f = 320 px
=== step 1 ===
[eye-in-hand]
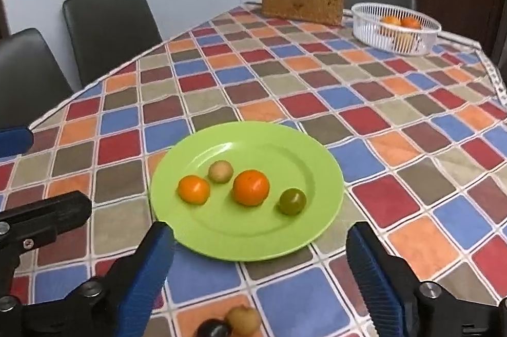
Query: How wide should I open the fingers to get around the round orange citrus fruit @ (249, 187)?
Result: about 3.9 centimeters
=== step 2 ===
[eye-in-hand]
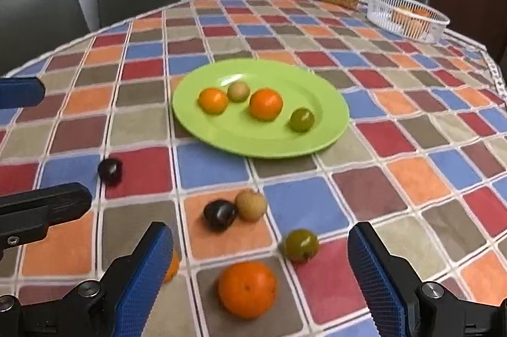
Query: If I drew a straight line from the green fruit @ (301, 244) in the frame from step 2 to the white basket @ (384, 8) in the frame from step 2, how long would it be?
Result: about 75.1 centimeters
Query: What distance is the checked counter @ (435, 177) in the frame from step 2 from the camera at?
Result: about 34.2 centimeters
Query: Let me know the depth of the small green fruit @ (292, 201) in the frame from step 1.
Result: about 32.2 centimeters
